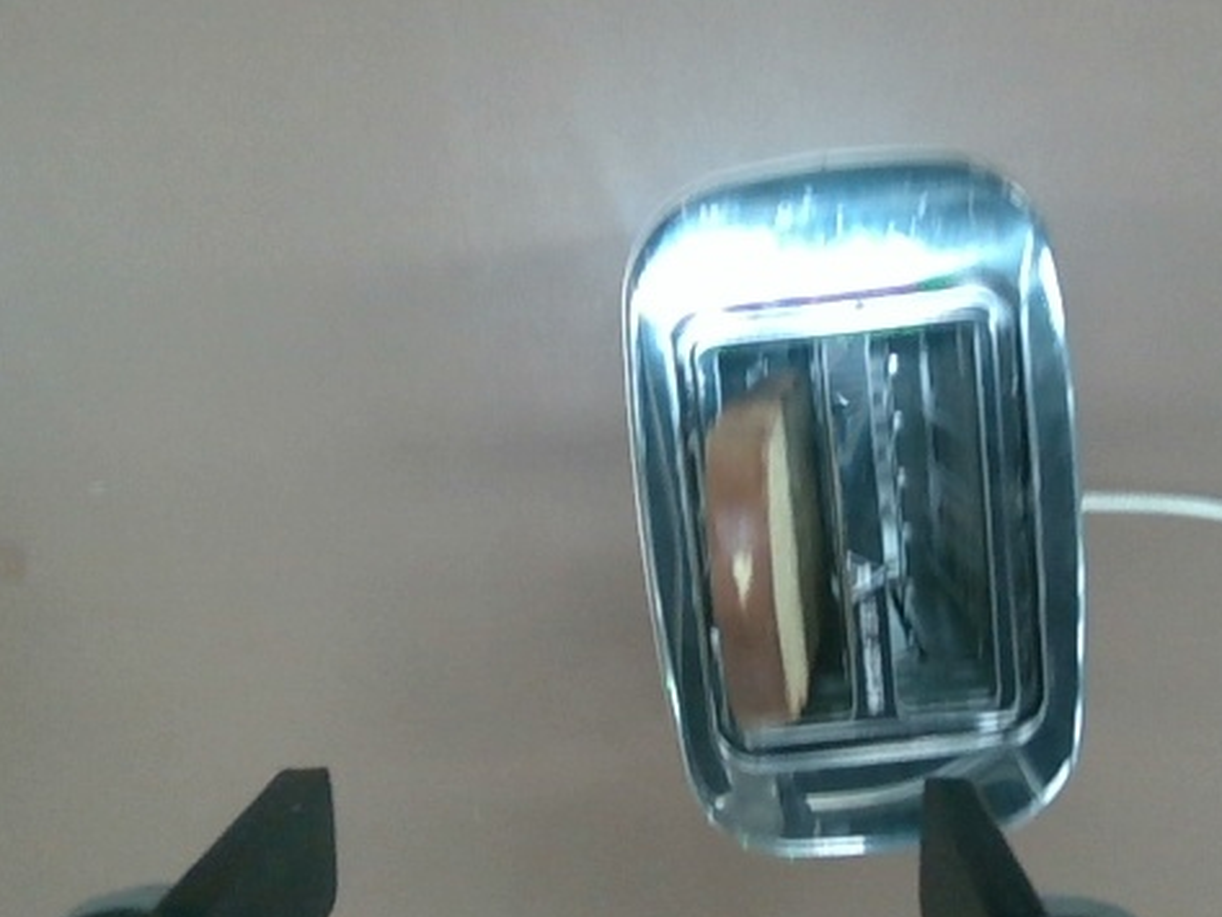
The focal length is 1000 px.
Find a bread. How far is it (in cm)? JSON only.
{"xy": [763, 528], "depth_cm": 30.3}
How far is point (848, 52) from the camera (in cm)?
50.2
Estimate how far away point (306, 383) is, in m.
0.535
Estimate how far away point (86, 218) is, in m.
0.526
